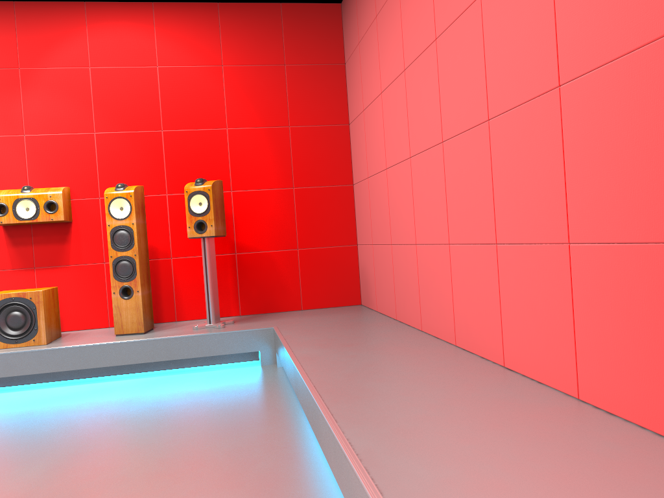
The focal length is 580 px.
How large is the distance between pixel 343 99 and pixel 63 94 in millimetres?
2168

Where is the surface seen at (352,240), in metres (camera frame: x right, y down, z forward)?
(0.17, -0.07, 4.77)

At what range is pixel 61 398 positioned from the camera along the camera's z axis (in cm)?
334

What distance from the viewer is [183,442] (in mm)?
2435

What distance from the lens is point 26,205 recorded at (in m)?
4.12

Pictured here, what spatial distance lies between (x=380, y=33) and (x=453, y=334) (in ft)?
6.66

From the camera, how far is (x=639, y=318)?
154cm

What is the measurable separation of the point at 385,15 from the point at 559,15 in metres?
1.95

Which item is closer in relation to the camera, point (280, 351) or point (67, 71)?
point (280, 351)

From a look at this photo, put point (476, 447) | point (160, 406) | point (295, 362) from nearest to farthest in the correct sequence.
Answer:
point (476, 447) → point (295, 362) → point (160, 406)

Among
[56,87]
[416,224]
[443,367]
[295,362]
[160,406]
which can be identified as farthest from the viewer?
[56,87]

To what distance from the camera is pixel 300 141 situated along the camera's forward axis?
15.4ft

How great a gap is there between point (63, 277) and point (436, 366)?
3158 mm

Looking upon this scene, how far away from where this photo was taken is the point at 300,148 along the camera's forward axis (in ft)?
15.4

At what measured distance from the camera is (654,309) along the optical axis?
1.48 meters

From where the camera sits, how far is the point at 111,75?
4421mm

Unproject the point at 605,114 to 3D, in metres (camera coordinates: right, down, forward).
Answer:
(0.77, -0.38, 1.61)

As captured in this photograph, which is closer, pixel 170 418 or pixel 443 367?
pixel 443 367

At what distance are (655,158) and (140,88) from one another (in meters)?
3.93

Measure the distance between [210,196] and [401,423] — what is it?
2649 mm

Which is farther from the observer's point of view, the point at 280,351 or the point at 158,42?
the point at 158,42

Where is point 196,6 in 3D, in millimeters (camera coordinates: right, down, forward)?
(-1066, -1914, 4533)

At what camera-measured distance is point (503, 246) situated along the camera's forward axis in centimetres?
226
